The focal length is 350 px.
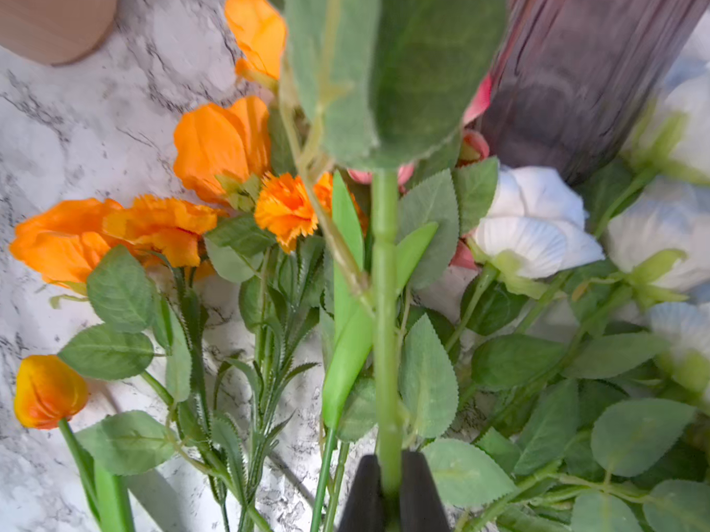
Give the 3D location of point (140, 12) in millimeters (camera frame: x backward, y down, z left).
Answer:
(-333, -208, 187)

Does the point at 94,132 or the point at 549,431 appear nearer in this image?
the point at 549,431

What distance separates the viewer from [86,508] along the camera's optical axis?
0.823ft

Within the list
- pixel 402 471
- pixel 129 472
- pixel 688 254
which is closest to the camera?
pixel 402 471

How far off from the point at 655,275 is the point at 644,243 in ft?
0.055

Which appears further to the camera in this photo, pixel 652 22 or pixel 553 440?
pixel 553 440

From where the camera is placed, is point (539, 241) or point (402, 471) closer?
point (402, 471)

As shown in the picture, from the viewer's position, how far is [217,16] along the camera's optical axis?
0.317 metres

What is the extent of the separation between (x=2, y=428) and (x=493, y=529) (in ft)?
1.152

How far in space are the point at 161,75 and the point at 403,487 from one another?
353 mm

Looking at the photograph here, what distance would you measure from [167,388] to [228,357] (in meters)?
0.041

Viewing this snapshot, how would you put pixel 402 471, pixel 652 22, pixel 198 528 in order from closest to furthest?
pixel 402 471
pixel 652 22
pixel 198 528

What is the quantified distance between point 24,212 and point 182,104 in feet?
0.504

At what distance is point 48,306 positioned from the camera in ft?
0.949

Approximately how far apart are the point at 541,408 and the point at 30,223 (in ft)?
1.012

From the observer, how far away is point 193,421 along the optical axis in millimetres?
217

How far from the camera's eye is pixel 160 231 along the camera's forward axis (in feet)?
0.735

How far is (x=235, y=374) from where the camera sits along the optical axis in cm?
25.0

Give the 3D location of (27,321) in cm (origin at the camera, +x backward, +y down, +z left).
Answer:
(-29.0, 4.1, 25.0)

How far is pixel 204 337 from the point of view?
10.23 inches

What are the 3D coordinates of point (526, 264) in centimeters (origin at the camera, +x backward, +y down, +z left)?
(-18.6, -0.1, -9.5)

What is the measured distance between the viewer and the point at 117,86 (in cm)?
32.1

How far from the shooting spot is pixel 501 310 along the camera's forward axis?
205 millimetres
